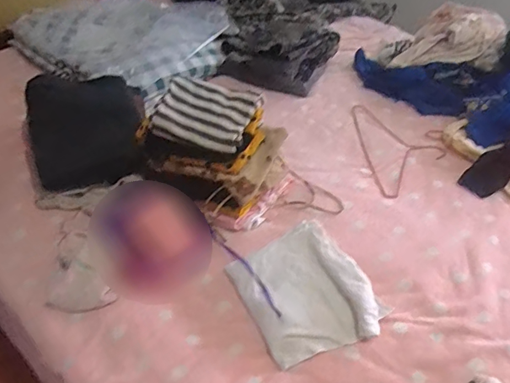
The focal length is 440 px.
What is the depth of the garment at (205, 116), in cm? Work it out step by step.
Opposite edges: (156, 102), (248, 126)
True span: about 18.6 cm
Span in the image = sqrt((248 - 156)^2 + (126 - 102)^2) = 95 px
Depth = focal length * true span / span in the image = 440 * 18.6 / 95 = 86.1 cm
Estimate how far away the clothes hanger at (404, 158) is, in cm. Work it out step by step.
Opposite edges: (360, 104), (395, 199)
True span: about 25.4 cm
Span in the image = sqrt((395 - 360)^2 + (199 - 104)^2) = 101 px
Depth = focal length * true span / span in the image = 440 * 25.4 / 101 = 110.7 cm
